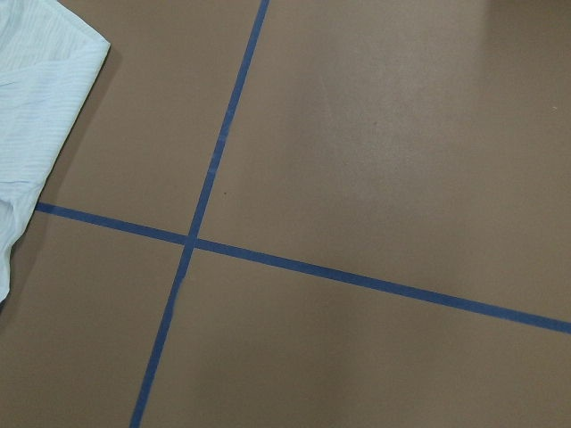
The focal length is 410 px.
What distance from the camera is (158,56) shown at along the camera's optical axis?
477 millimetres

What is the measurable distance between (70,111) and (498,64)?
1.536 ft

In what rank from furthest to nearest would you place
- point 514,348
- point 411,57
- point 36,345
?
point 411,57 → point 36,345 → point 514,348

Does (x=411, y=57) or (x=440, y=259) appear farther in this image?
(x=411, y=57)

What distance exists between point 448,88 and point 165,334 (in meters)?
0.382

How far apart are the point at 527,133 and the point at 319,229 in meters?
0.233

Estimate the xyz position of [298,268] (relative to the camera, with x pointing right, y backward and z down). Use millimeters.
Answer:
(11, -402, 55)

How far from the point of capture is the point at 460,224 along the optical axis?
1.311 feet

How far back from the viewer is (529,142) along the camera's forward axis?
16.32 inches

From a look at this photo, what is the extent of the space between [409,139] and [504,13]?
7.29 inches

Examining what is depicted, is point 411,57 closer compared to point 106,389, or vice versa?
point 106,389

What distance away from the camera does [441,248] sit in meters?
0.396

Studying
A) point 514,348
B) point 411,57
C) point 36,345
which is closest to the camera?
point 514,348

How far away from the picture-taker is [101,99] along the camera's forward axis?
47.1 cm

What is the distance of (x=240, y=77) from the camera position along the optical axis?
46.1 centimetres

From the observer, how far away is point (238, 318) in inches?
15.53

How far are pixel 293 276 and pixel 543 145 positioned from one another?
0.282 meters

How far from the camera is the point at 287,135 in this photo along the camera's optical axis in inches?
17.25

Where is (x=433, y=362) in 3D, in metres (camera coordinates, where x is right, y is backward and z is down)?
(0.132, -0.371, 0.135)

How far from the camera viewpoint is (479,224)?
0.398m

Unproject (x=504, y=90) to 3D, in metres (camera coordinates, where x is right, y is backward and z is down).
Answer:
(0.228, -0.431, -0.128)

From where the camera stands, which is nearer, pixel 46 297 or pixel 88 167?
pixel 46 297

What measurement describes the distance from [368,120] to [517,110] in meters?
0.153
